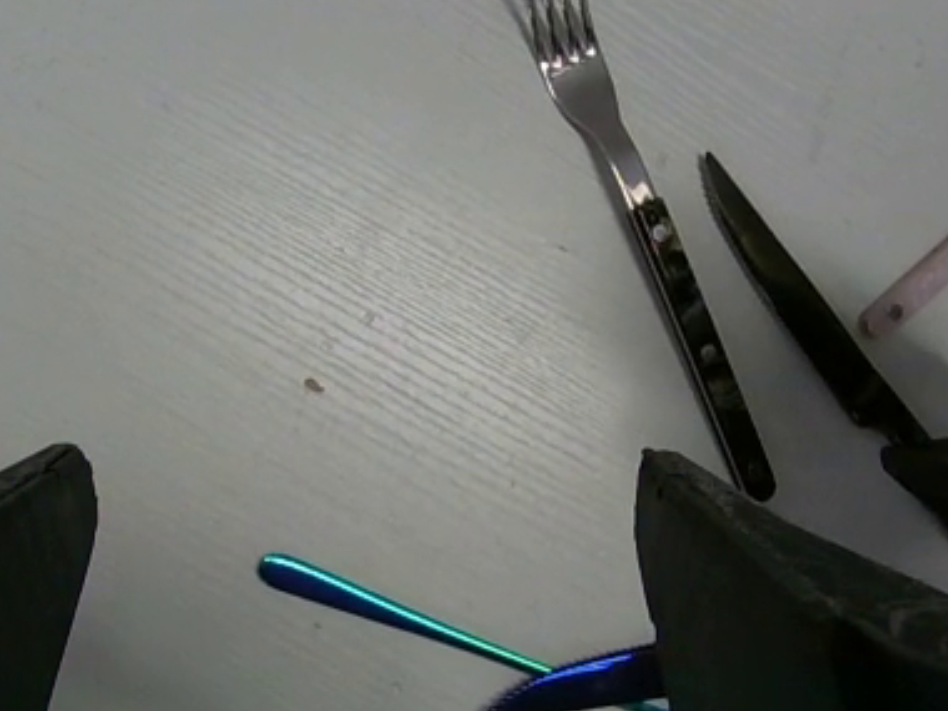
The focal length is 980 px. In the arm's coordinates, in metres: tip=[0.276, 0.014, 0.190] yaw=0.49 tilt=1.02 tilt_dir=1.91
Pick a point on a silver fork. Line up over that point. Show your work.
Silver fork: pixel (639, 203)
Spot straight below the gripper: (256, 473)
Gap right in the picture ≈ 0.133 m
Gap up in the picture ≈ 0.096 m
Picture right, in the arm's axes = (cos(yaw), sin(yaw)) = (cos(0.49), sin(0.49)) = (0.882, 0.471)
Picture up, in the arm's axes = (-sin(yaw), cos(yaw)) = (-0.471, 0.882)
Move = gap right × picture right + gap up × picture up = 0.133 × (0.882, 0.471) + 0.096 × (-0.471, 0.882) = (0.072, 0.147) m
Target = tip + move = (0.276, 0.014) + (0.072, 0.147) = (0.348, 0.161) m
Length of the move = √(0.072² + 0.147²) = 0.164 m
Lined up to begin with (within 0.02 m)? 0.164 ≥ 0.02, so no
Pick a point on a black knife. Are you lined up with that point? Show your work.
Black knife: pixel (802, 290)
Spot straight below the gripper: (256, 473)
Gap right in the picture ≈ 0.198 m
Gap up in the picture ≈ 0.067 m
Picture right, in the arm's axes = (cos(yaw), sin(yaw)) = (cos(0.49), sin(0.49)) = (0.882, 0.471)
Picture up, in the arm's axes = (-sin(yaw), cos(yaw)) = (-0.471, 0.882)
Move = gap right × picture right + gap up × picture up = 0.198 × (0.882, 0.471) + 0.067 × (-0.471, 0.882) = (0.143, 0.152) m
Target = tip + move = (0.276, 0.014) + (0.143, 0.152) = (0.419, 0.166) m
Length of the move = √(0.143² + 0.152²) = 0.209 m
Lined up (within 0.02 m)? 0.209 ≥ 0.02, so no
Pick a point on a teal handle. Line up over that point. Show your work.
Teal handle: pixel (390, 609)
Spot straight below the gripper: (256, 473)
Gap right in the picture ≈ 0.046 m
Gap up in the picture ≈ -0.046 m
Picture right, in the arm's axes = (cos(yaw), sin(yaw)) = (cos(0.49), sin(0.49)) = (0.882, 0.471)
Picture up, in the arm's axes = (-sin(yaw), cos(yaw)) = (-0.471, 0.882)
Move = gap right × picture right + gap up × picture up = 0.046 × (0.882, 0.471) + (-0.046) × (-0.471, 0.882) = (0.062, -0.019) m
Target = tip + move = (0.276, 0.014) + (0.062, -0.019) = (0.338, -0.005) m
Length of the move = √(0.062² + (-0.019)²) = 0.065 m
Lined up to begin with (within 0.02 m)? 0.065 ≥ 0.02, so no
